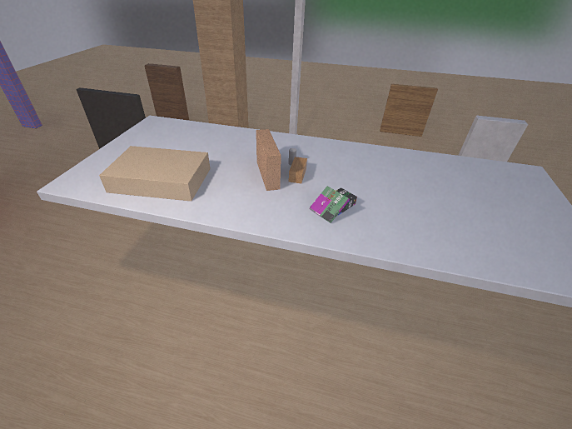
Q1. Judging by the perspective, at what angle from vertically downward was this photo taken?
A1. 50°

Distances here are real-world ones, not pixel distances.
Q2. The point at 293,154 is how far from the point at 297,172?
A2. 9.3 cm

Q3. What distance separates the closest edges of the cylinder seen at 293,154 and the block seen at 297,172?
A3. 1.0 cm

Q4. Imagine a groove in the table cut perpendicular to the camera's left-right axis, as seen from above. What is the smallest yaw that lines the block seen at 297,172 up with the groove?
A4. 10°

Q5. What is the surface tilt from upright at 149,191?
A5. 0°

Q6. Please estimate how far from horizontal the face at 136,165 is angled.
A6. 0°

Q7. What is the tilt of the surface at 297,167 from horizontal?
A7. 1°

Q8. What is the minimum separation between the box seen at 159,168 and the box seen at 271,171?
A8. 13.9 cm

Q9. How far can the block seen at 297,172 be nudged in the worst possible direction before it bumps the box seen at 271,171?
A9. 3.1 cm

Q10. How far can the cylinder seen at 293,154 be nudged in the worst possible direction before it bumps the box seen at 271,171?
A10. 5.5 cm

